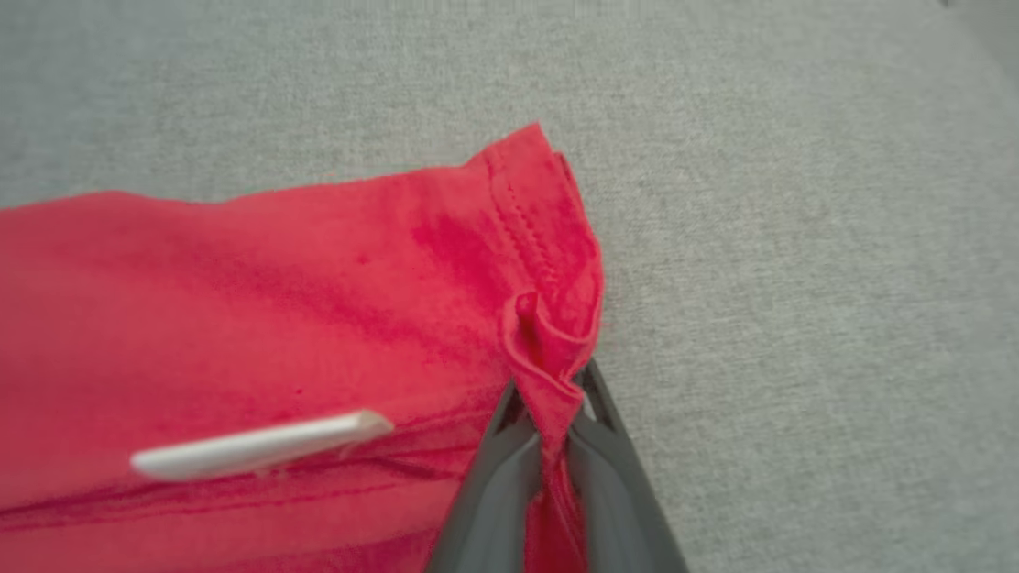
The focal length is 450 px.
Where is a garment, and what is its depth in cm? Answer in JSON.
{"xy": [173, 322], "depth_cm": 10.1}
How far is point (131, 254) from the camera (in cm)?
10.6
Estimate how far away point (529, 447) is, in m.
0.076
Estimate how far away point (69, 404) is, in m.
0.093
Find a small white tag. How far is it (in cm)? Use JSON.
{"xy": [242, 452], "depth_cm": 9.2}
